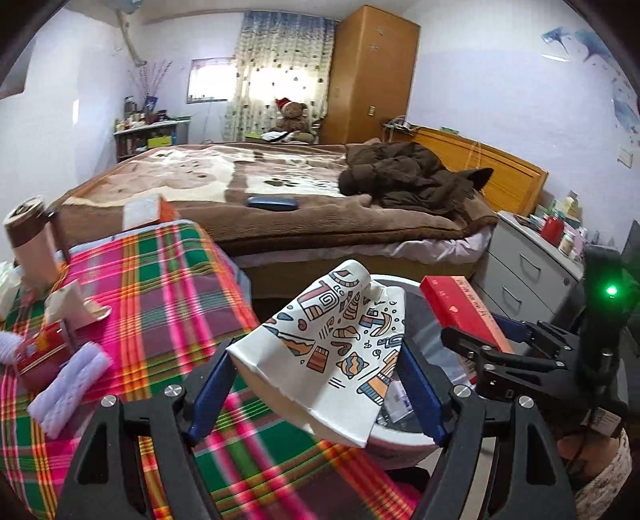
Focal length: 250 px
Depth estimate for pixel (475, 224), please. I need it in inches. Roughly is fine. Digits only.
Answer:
29
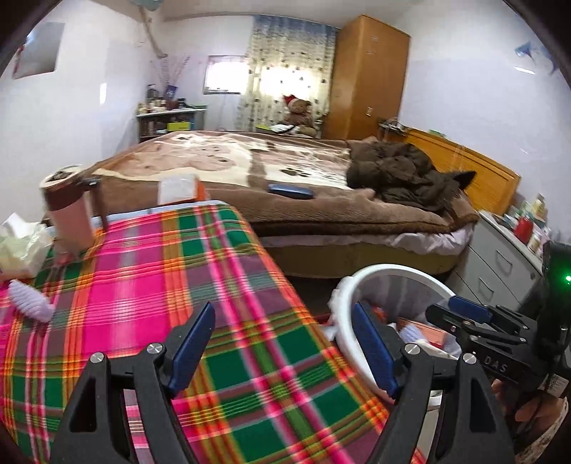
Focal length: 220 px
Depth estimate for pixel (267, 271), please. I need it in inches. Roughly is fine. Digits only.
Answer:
12
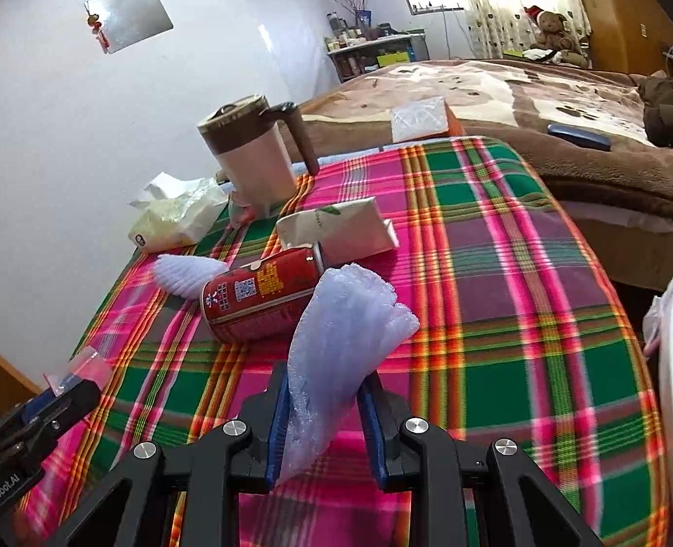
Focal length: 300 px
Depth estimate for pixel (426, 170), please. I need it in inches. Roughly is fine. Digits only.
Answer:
12
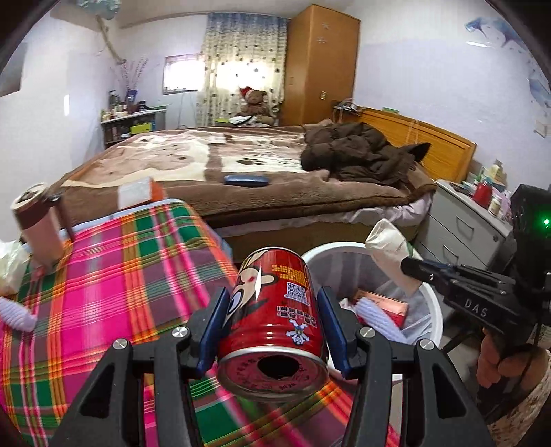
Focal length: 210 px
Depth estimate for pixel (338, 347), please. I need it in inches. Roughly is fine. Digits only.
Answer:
3
